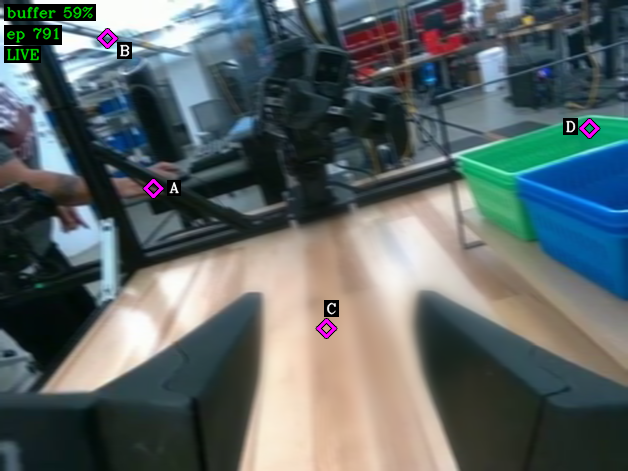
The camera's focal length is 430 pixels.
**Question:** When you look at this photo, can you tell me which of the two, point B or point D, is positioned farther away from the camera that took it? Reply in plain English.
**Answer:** Depth comparison of point B and point D: the farther is point B.

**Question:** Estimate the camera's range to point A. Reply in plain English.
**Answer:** Along the camera's viewing axis, point A is 29.9 in out.

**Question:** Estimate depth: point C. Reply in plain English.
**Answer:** The camera sees point C at a depth of 16.8 in.

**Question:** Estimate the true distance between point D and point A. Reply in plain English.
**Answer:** The vector from point D to point A has a length of 26.0 in.

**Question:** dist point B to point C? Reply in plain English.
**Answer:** A string stretched from point B to point C would measure 142.2 in.

